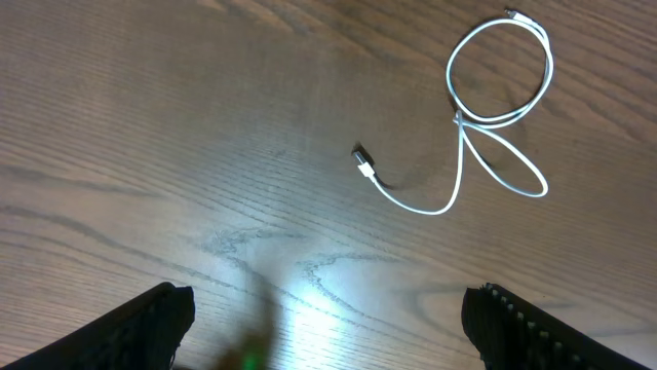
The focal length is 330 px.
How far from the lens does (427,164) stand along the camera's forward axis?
32.4 cm

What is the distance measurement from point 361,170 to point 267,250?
126mm

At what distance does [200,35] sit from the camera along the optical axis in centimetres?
29.4

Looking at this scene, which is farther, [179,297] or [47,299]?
[47,299]

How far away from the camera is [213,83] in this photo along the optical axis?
0.994 ft

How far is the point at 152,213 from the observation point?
0.33m

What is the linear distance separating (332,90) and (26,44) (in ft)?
0.90

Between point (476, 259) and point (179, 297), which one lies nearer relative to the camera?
point (179, 297)

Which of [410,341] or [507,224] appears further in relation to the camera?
[410,341]

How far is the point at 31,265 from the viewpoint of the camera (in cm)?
33.9

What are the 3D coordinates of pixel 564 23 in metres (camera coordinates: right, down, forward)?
(0.211, -0.146, 0.298)

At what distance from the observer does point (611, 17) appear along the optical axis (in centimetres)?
29.8

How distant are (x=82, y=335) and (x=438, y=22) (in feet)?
1.06

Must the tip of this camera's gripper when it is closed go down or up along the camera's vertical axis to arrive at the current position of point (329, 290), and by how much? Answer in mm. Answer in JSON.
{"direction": "down", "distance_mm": 77}

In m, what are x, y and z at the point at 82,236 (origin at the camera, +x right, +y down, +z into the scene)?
(-0.251, 0.052, 0.333)

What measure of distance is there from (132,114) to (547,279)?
450 mm

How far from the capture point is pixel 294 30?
0.966 feet

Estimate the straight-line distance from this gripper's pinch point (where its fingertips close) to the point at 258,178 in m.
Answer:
0.24

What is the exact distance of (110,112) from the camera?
307 millimetres

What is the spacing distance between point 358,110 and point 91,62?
24.5 centimetres

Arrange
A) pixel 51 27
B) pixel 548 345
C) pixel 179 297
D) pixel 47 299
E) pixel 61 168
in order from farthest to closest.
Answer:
pixel 47 299 → pixel 61 168 → pixel 51 27 → pixel 179 297 → pixel 548 345

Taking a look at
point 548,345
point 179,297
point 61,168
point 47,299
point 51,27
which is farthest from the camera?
point 47,299

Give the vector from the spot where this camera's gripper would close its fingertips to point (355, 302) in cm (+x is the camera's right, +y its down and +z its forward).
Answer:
(2.7, 9.1, 26.0)

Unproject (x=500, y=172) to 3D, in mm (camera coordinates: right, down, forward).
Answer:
(167, -13, 327)

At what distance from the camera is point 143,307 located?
7.7cm

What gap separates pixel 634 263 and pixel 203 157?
1.509 feet

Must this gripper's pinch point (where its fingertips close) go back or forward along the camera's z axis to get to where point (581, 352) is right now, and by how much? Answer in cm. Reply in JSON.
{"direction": "back", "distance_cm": 3.6}
